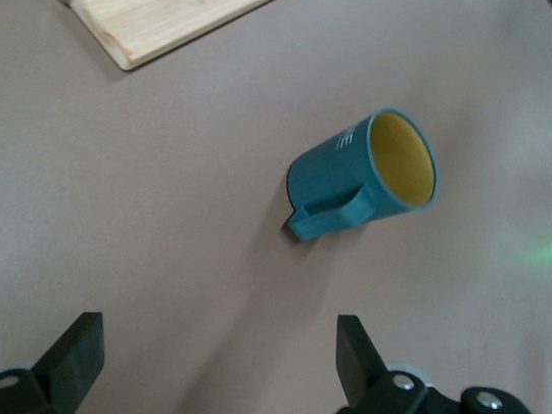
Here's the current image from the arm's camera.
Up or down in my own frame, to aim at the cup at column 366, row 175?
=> up
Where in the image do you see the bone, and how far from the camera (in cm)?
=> bone not visible
